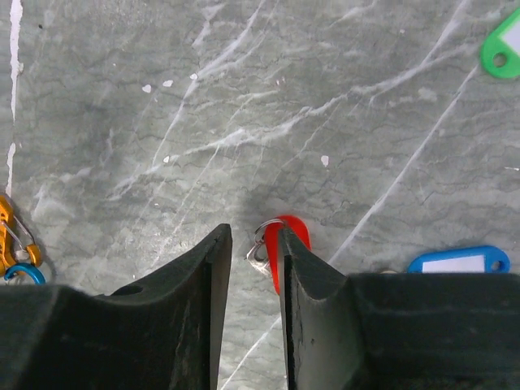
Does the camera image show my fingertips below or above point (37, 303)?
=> above
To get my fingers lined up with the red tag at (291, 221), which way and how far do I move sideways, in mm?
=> right by 16 millimetres
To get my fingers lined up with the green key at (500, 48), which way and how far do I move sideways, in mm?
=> right by 104 millimetres
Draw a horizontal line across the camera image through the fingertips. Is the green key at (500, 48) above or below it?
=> above
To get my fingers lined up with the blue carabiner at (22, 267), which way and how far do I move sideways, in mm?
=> left by 130 millimetres
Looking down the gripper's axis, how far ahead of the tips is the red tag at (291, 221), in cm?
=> 0.8 centimetres
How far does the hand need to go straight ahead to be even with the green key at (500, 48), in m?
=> 0.053 metres
